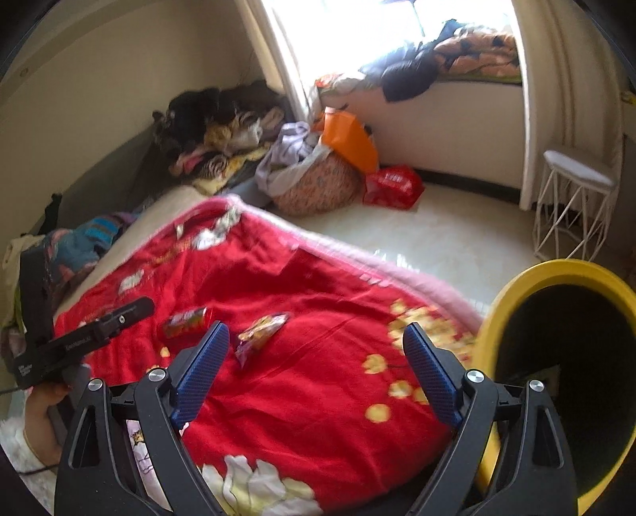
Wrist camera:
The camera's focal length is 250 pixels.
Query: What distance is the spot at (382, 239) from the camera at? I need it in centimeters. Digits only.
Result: 111.1
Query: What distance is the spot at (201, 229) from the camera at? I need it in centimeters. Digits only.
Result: 53.2
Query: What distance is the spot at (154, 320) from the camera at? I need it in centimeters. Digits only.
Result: 31.3
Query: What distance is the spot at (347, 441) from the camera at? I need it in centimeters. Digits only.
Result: 14.6
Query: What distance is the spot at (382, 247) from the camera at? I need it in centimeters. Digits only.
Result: 107.6
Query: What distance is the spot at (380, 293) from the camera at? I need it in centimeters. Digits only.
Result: 24.5
